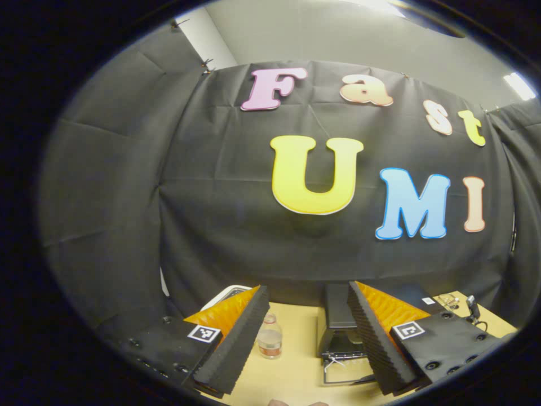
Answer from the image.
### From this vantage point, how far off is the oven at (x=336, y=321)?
12.2 inches.

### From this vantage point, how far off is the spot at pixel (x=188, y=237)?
29.4 inches.

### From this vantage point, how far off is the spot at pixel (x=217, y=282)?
29.1 inches.

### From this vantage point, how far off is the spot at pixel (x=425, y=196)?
20.9 inches.

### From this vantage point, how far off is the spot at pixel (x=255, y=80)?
29.0 inches.

